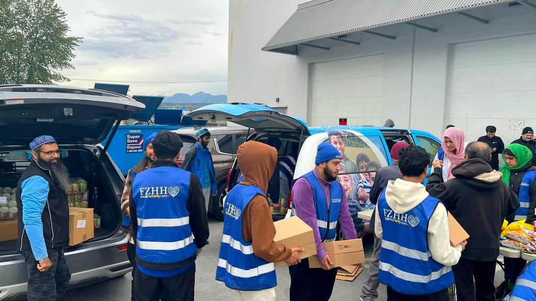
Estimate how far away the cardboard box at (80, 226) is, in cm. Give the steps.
Opposite edges: (78, 207), (78, 244)
Actual size: about 35.3 cm
Size in the image = 244 - 207 = 37 px
Focal length: about 370 px
Distance = focal length * actual size / size in the image = 370 * 35.3 / 37 = 353.0 cm
